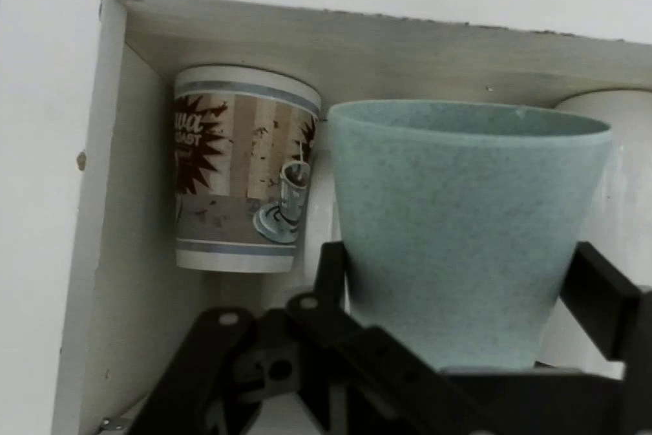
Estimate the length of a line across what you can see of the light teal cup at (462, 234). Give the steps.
Physical size ≈ 6.9 cm
Endpoints: (341, 230), (576, 239)
Size in pixels = sqrt((576 - 341)^2 + (239 - 230)^2) = 235 px
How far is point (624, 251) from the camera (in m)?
0.239
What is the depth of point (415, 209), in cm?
12.3
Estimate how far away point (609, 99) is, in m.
0.252
